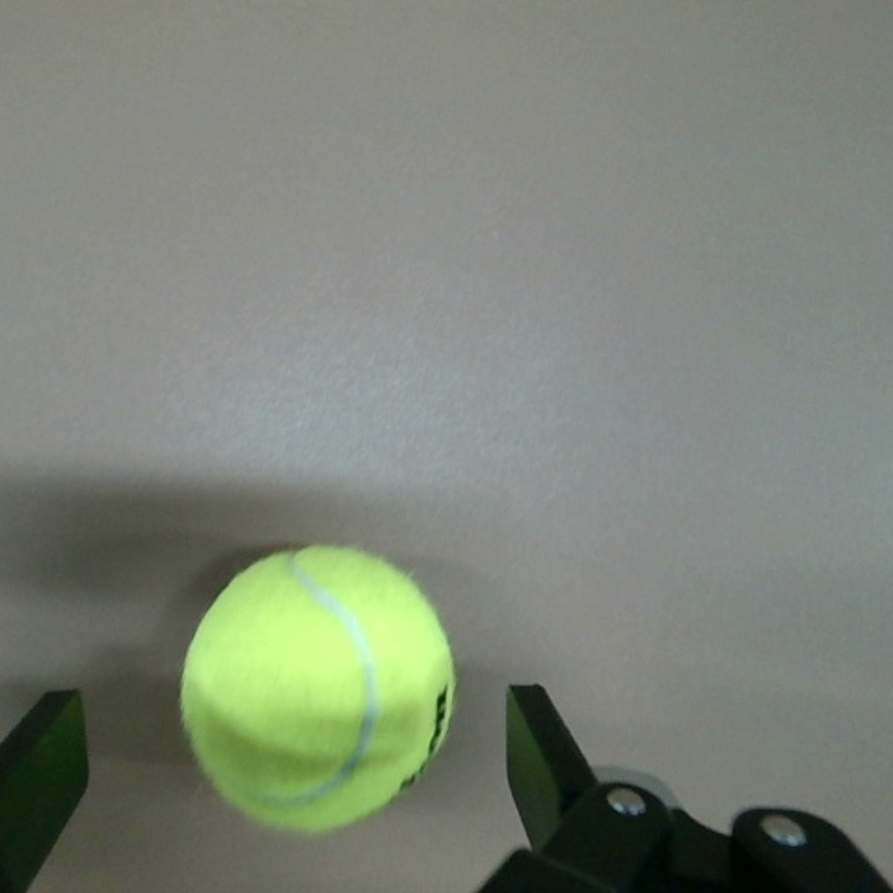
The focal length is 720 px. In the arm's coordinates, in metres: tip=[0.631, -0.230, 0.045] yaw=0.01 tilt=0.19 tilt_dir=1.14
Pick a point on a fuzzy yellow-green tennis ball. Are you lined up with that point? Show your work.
Fuzzy yellow-green tennis ball: at (317, 685)
Spot straight below the gripper: (297, 711)
Gap right in the image: about 0.004 m
Gap up in the image: about 0.008 m
Image right, in the arm's axes = (cos(yaw), sin(yaw)) = (cos(0.01), sin(0.01)) = (1.000, 0.010)
Image up, in the arm's axes = (-sin(yaw), cos(yaw)) = (-0.010, 1.000)
Move = gap right * image right + gap up * image up = 0.004 * (1.000, 0.010) + 0.008 * (-0.010, 1.000) = (0.004, 0.008) m
New position = tip + move = (0.631, -0.230) + (0.004, 0.008) = (0.635, -0.222) m
Distance to move = sqrt(0.004^2 + 0.008^2) = 0.009 m
Lined up (within 0.02 m)? 0.009 < 0.02, so yes
